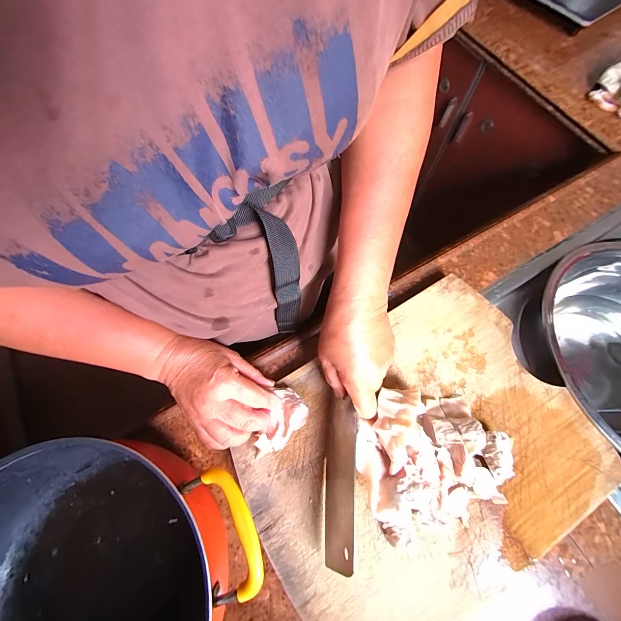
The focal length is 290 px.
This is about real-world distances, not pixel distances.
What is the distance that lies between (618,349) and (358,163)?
0.567 m

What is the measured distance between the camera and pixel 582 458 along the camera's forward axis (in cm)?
32.8

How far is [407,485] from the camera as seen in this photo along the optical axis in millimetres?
273

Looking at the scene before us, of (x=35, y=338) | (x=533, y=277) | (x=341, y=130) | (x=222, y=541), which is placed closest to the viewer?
(x=341, y=130)

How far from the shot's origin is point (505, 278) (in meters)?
0.431

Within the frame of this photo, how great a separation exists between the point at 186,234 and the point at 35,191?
6.4 cm

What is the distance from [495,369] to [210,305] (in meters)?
0.348

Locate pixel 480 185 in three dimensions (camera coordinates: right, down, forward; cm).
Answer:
(48.3, -35.5, 82.3)

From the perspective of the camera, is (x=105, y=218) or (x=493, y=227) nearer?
(x=105, y=218)

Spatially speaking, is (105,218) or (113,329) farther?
(113,329)

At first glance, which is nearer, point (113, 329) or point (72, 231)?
point (72, 231)

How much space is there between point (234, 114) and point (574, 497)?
47.1cm

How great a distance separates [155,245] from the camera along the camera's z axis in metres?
0.164

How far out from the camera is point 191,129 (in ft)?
0.435

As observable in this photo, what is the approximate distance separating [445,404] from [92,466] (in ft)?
1.402

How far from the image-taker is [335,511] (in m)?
0.286

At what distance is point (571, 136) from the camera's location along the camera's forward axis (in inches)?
23.73

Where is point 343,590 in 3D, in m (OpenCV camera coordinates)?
(0.033, 0.276, 0.286)

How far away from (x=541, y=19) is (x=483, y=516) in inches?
37.19

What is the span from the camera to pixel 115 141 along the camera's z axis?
13.1 cm

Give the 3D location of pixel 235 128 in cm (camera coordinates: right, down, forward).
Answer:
(-3.6, -8.7, 14.0)

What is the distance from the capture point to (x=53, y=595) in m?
0.304

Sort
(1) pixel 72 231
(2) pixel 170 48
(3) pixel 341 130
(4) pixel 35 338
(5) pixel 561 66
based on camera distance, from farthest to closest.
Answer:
(5) pixel 561 66
(4) pixel 35 338
(3) pixel 341 130
(1) pixel 72 231
(2) pixel 170 48
